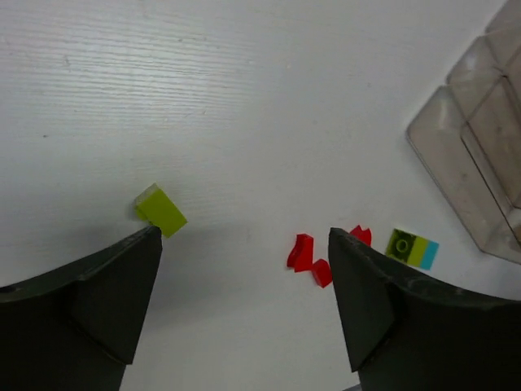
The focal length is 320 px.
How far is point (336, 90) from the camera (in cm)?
29.7
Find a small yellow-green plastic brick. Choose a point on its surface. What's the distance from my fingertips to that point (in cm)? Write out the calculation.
Where the fingertips would meet: at (242, 234), depth ≈ 14.9 cm
Small yellow-green plastic brick: at (155, 207), depth ≈ 22.2 cm
Forward = object depth - fingertip depth = 22.2 - 14.9 = 7.3 cm
Right of the fingertips ≈ -6.4 cm
Down from the fingertips ≈ -1.1 cm
Distance = √(forward² + right² + down²) = √(7.3² + (-6.4)² + (-1.1)²) = 9.8 cm
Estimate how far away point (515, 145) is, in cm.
41.6
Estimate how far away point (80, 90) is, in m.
0.218
